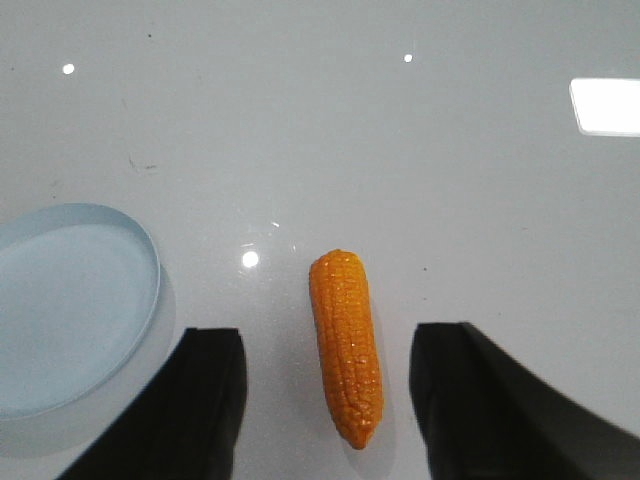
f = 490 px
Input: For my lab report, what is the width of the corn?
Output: about 0.039m
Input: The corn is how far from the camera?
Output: about 0.329m
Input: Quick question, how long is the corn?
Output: about 0.135m
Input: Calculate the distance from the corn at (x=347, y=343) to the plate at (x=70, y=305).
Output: about 0.233m
